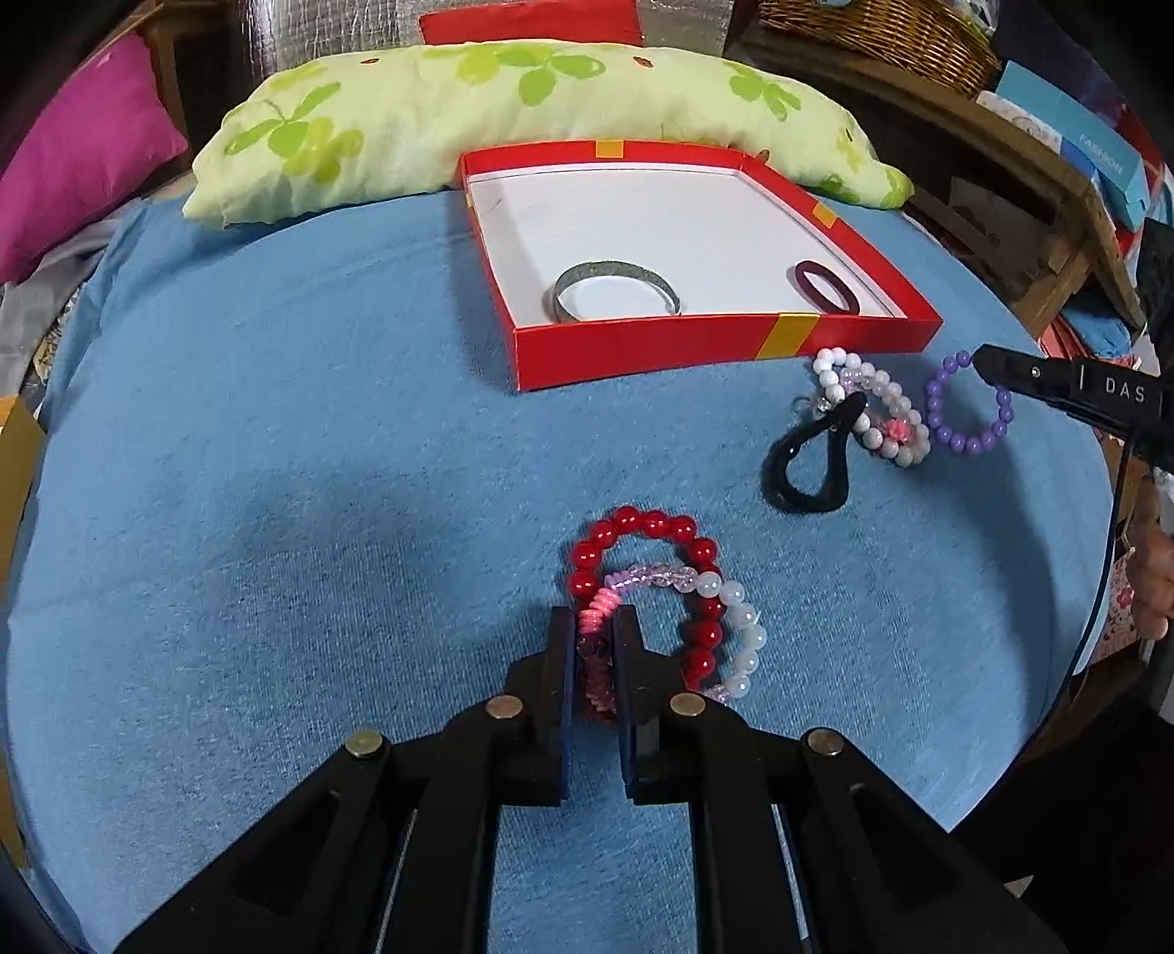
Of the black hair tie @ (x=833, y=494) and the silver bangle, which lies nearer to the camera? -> The black hair tie
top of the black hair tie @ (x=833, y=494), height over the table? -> 0.6 inches
